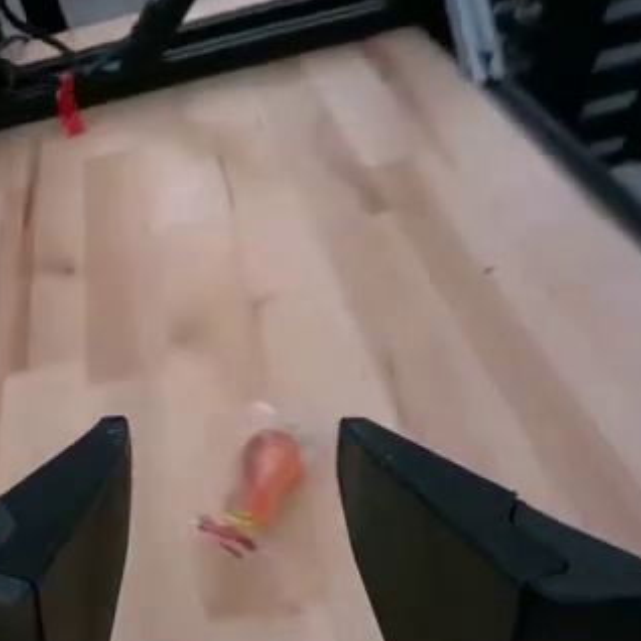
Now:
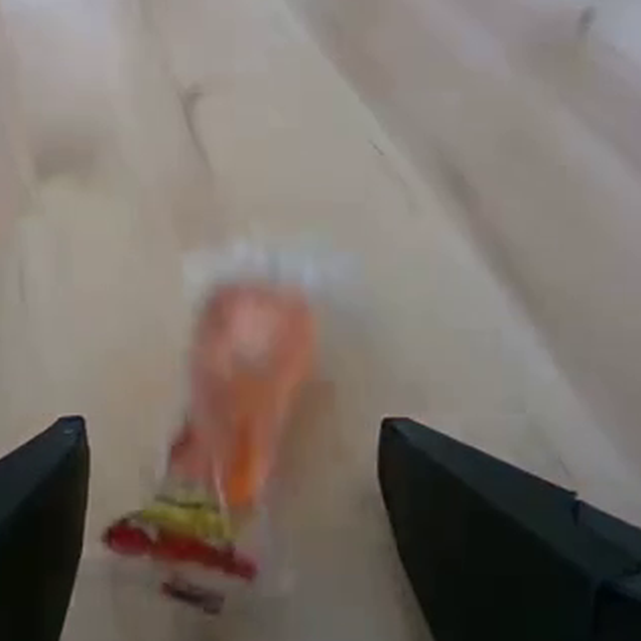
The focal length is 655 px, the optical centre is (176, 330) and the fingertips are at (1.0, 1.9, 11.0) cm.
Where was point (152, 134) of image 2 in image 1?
[232, 327]
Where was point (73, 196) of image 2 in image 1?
[188, 362]
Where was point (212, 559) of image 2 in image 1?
[240, 539]
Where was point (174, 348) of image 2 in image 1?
[233, 457]
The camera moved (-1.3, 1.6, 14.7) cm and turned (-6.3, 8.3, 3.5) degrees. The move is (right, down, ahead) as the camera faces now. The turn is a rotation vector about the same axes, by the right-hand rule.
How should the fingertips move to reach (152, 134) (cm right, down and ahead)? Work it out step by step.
Same point in image 1: (232, 327)
Lens distortion: small
With the camera's turn undone = (232, 327) rotated by (6.3, -8.3, -3.5) degrees = (134, 254)
Parallax in y = 254 − 134 = 120 px
Pixels from centre = 254 − 330 = -76 px
Depth = (focal length × move down − pixels from centre × move ahead) / parallax = (655 × 1.6 − (-76) × 14.7) / 120 = (1048 − (-1117.2)) / 120 = 2165.2 / 120 = 18.0 cm
Right of the camera = (x − centre x) × depth / focal length = (152 − 176) × 18.0 / 655 = -0.7 cm
Down from the camera = (y − centre y) × depth / focal length = (134 − 330) × 18.0 / 655 = -5.4 cm
From the fingertips = (right, down, depth) − fingertips = (-0.7, -5.4, 18.0) − (1.0, 1.9, 11.0) = (-1.7, -7.3, 7.0) cm
Between the fingers? no
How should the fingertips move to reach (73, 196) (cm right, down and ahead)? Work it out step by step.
Same point in image 1: (188, 362)
Lens distortion: small
With the camera's turn undone = (188, 362) rotated by (6.3, -8.3, -3.5) degrees = (92, 292)
Parallax in y = 292 − 196 = 96 px
Pixels from centre = 292 − 330 = -38 px
Depth = (focal length × move down − pixels from centre × move ahead) / parallax = (655 × 1.6 − (-38) × 14.7) / 96 = (1048 − (-558.6)) / 96 = 1606.6 / 96 = 16.7 cm
Right of the camera = (x − centre x) × depth / focal length = (73 − 176) × 16.7 / 655 = -2.6 cm
Down from the camera = (y − centre y) × depth / focal length = (196 − 330) × 16.7 / 655 = -3.4 cm
From the fingertips = (right, down, depth) − fingertips = (-2.6, -3.4, 16.7) − (1.0, 1.9, 11.0) = (-3.6, -5.3, 5.7) cm
Between the fingers? no
